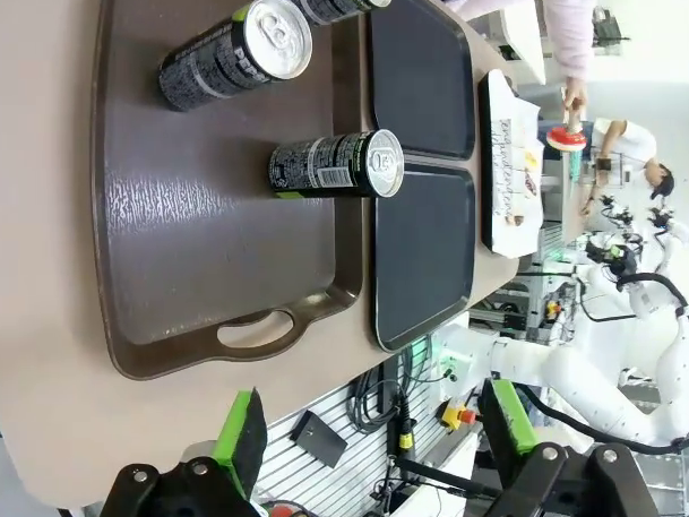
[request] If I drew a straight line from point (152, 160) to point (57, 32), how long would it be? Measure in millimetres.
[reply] 126 millimetres.
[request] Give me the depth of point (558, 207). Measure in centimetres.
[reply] 227.3 centimetres.
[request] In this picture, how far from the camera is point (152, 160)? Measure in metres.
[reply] 0.280 metres.
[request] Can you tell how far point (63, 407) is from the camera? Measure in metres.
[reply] 0.235 metres.
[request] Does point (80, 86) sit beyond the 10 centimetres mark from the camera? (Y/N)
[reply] Y.
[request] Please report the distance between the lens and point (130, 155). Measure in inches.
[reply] 10.4 inches.
